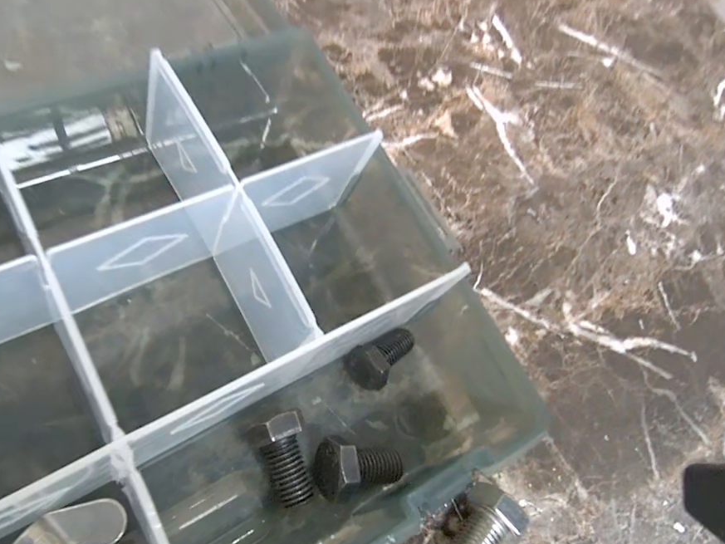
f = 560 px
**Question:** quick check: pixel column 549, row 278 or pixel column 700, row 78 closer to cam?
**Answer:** pixel column 549, row 278

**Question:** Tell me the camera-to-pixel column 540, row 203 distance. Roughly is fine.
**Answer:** ~35 cm

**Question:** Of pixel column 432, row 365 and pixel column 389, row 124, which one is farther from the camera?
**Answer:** pixel column 389, row 124

